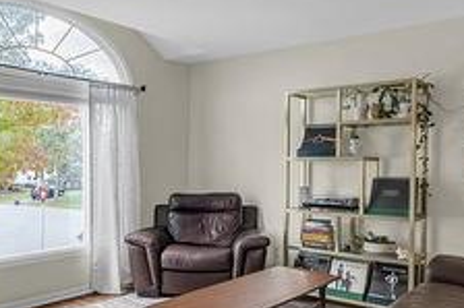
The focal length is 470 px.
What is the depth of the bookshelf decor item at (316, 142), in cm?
426.2
